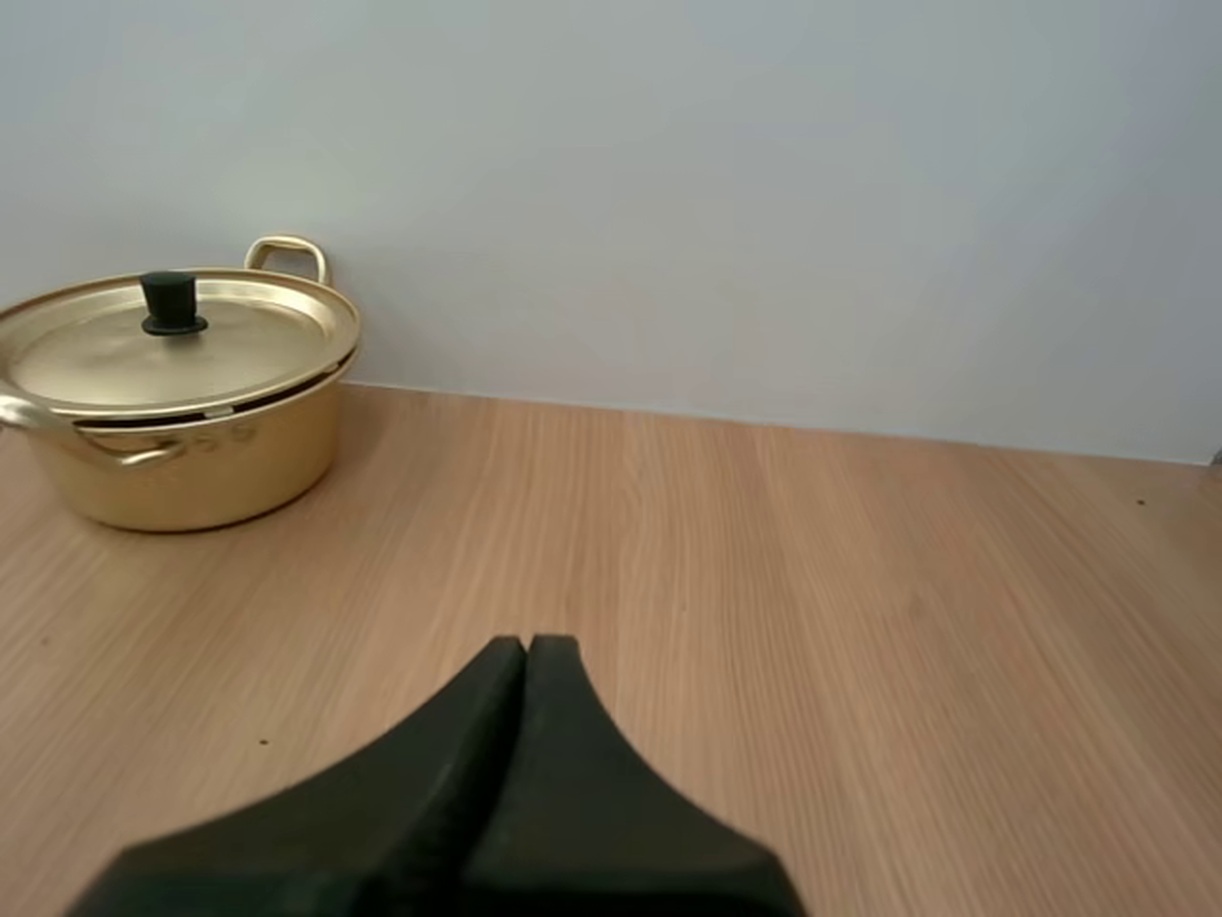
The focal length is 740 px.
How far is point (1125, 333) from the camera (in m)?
0.450
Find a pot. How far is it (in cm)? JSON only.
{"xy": [172, 400], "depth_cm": 29.6}
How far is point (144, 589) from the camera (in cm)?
30.7
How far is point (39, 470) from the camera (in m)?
0.367
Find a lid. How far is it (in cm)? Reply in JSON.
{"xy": [155, 344], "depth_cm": 33.1}
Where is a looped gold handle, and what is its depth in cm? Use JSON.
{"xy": [273, 243], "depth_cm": 42.1}
